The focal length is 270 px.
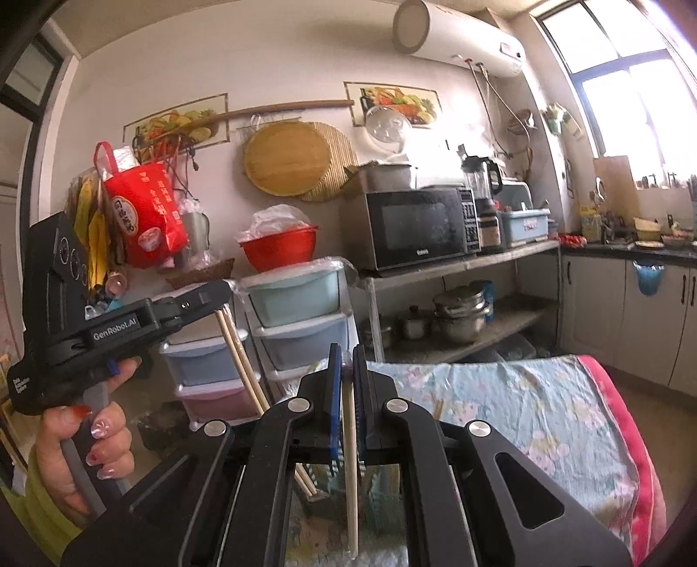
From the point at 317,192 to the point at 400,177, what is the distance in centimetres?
40.0

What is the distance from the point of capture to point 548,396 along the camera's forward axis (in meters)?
0.390

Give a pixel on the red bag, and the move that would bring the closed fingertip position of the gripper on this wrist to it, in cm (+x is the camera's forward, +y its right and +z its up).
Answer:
(145, 213), offset (60.3, -71.6, 29.8)

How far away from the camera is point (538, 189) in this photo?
52.98 inches

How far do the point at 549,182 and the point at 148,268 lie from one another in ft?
7.439

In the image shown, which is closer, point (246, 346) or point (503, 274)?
point (246, 346)

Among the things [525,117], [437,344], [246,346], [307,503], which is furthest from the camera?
[525,117]

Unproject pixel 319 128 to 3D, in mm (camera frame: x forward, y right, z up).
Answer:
(1059, -122, 716)

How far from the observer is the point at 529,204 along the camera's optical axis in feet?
3.975

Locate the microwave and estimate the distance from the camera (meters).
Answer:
[415, 226], 0.876 meters

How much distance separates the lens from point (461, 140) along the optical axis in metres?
1.289

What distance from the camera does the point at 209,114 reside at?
0.933 meters

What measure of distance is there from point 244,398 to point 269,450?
0.888m

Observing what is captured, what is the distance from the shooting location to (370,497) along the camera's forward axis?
215 millimetres

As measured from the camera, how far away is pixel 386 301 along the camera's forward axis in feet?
4.054

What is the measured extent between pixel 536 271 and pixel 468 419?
1.323m

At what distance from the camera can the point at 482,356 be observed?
3.522ft

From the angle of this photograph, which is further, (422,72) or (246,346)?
(422,72)

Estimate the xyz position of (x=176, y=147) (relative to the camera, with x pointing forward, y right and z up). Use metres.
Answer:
(0.910, -0.764, 0.627)
